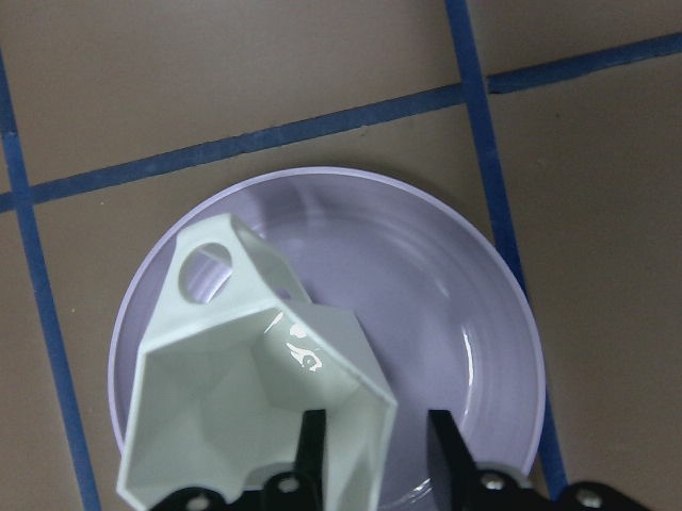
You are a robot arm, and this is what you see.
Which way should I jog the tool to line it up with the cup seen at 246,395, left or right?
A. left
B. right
A.
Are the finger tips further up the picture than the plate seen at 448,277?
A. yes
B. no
B.
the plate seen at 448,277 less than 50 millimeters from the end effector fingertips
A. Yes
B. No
B.
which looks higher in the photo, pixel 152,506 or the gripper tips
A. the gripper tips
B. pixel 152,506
A.
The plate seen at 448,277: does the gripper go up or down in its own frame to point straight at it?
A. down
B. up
B.
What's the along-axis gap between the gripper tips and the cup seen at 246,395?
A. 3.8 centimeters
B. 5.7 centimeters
B.
